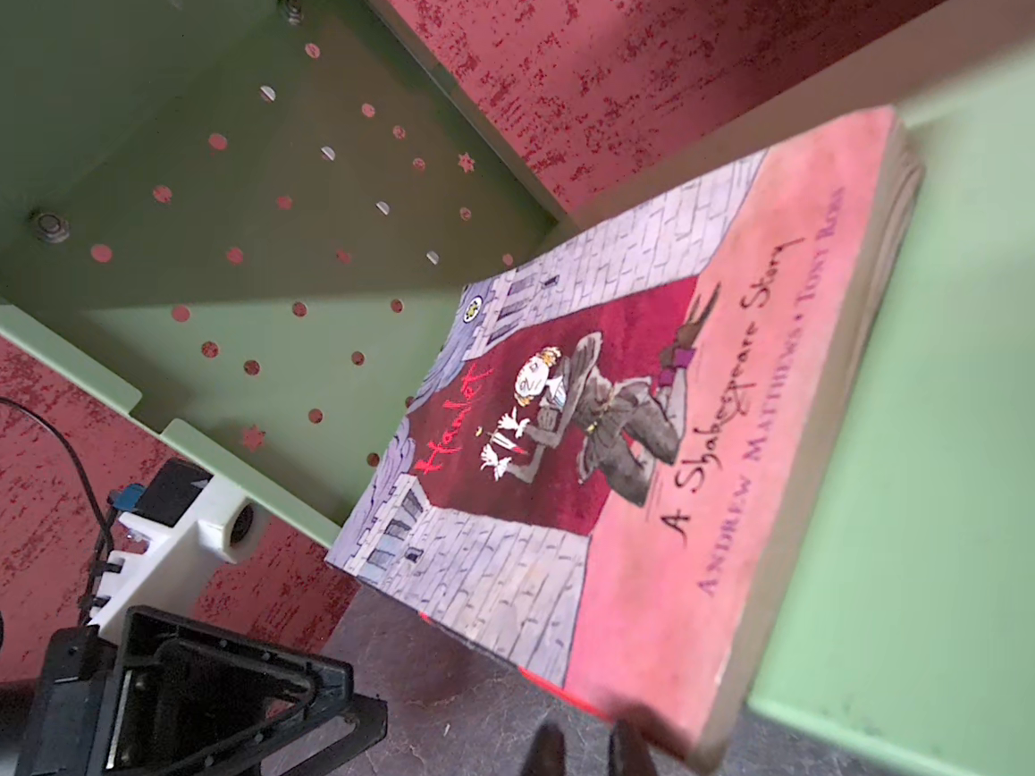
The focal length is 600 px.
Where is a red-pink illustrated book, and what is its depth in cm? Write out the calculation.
Position in the image: (583, 511)
Edge pixels: (519, 666), (791, 139)
Apparent size = sqrt((791 - 519)^2 + (666 - 139)^2) = 593 px
Actual size ≈ 13.1 cm
Distance from the camera = focal length * actual size / apparent size = 600 * 13.1 / 593 = 13.3 cm
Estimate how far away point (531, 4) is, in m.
0.429
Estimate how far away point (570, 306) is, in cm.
19.9
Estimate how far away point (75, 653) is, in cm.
21.1
